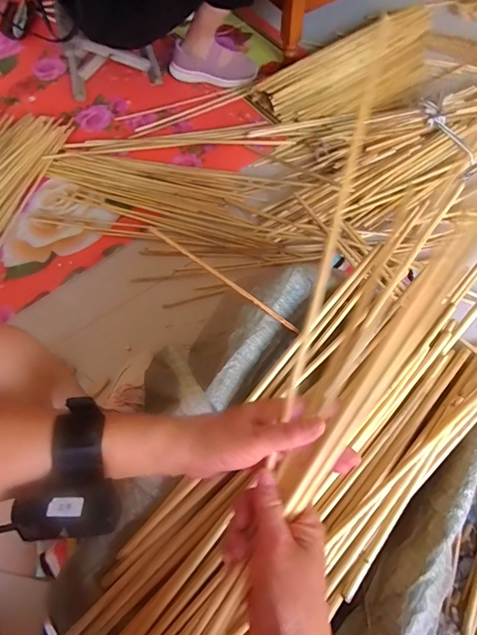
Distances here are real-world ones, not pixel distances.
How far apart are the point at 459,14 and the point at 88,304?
4.877 feet

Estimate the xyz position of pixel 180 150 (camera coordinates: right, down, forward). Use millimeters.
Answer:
(-161, -468, 1047)

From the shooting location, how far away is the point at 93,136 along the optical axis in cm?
106.4

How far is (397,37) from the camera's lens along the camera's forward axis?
111.6cm

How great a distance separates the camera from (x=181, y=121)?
42.27 inches

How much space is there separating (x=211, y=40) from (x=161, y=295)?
763 millimetres

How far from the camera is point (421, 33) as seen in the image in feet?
3.71

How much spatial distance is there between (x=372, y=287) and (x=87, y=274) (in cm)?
67.4

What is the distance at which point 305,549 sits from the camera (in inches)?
10.95

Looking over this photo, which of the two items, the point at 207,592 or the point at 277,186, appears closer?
the point at 207,592

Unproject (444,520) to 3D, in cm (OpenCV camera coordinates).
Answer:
(23.5, 23.2, 43.0)

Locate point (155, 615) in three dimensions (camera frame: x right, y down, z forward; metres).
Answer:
(-0.086, 0.309, 0.396)

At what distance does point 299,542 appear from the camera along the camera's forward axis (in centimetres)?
28.3

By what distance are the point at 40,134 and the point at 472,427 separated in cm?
118.1

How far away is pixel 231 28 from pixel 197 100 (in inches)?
13.87

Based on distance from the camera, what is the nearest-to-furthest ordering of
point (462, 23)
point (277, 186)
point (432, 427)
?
point (432, 427), point (277, 186), point (462, 23)

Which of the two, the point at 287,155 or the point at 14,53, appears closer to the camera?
the point at 287,155

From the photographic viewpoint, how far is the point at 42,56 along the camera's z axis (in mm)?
1224

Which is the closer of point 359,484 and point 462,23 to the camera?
point 359,484

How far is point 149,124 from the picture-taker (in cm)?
106.9

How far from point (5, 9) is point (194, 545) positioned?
1691mm

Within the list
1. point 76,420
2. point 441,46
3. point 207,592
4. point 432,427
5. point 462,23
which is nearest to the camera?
point 76,420

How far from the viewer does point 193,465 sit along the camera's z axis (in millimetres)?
312
